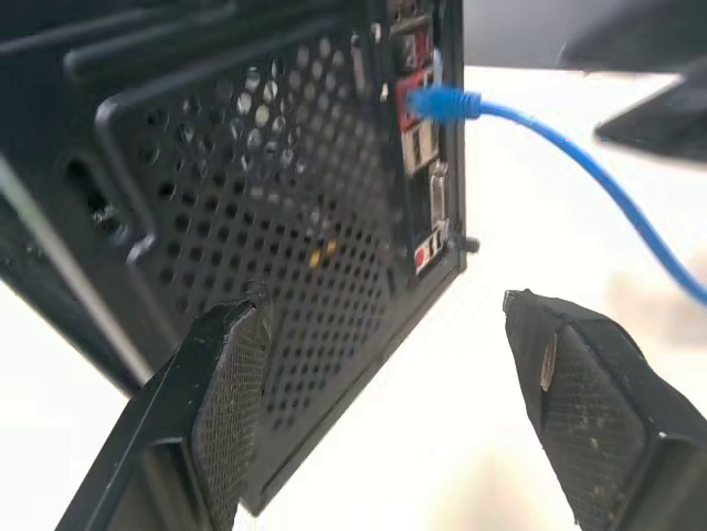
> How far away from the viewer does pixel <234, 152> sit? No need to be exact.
~0.12 m
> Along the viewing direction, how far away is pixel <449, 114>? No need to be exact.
~0.18 m
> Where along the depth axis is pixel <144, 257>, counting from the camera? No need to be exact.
~0.11 m
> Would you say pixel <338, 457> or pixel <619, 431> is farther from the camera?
pixel <338, 457>
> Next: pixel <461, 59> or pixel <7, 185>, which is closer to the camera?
pixel <7, 185>
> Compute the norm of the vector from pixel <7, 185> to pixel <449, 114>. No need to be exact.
~0.15 m
